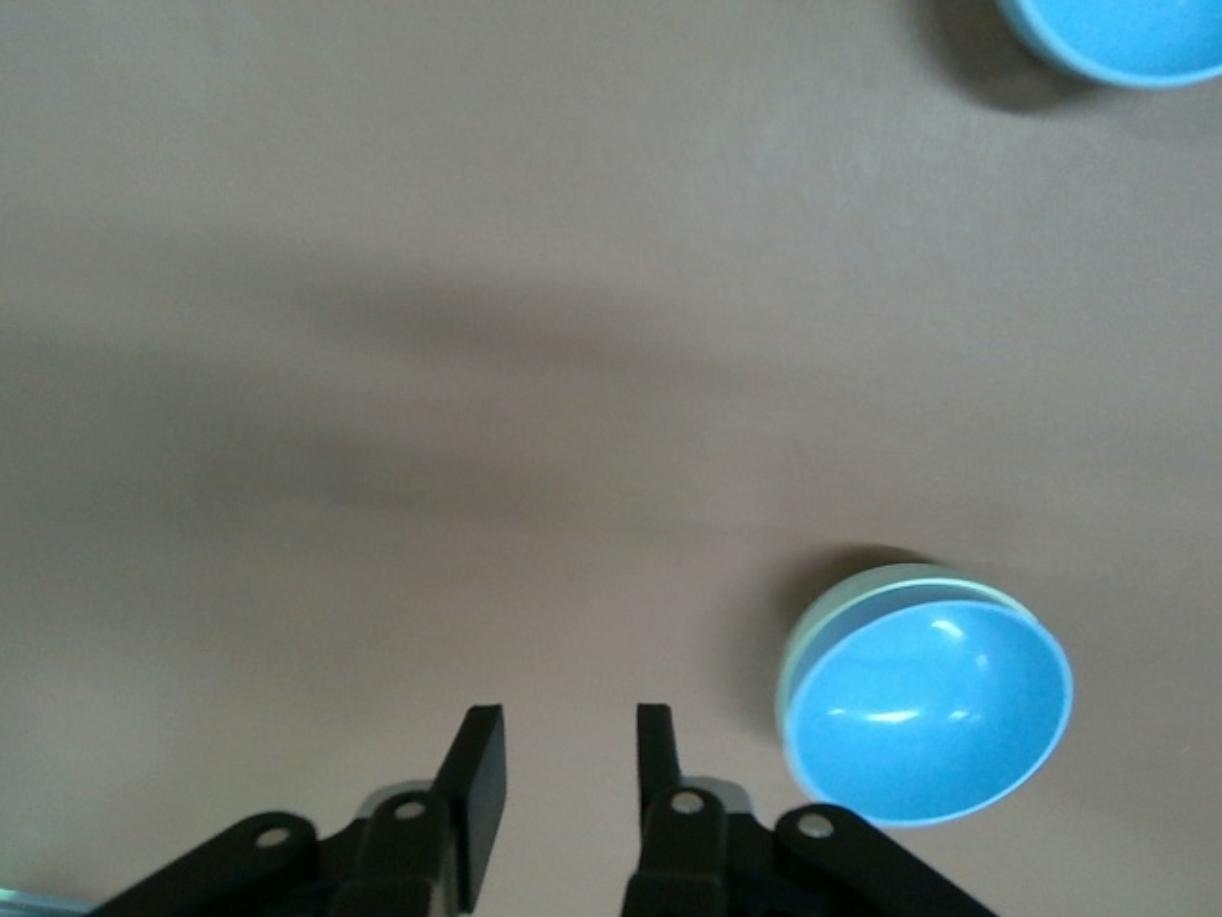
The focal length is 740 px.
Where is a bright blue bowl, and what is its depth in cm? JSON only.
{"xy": [928, 709], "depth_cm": 38.8}
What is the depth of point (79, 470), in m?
0.388
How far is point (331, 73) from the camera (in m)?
0.321
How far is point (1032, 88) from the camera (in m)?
0.315
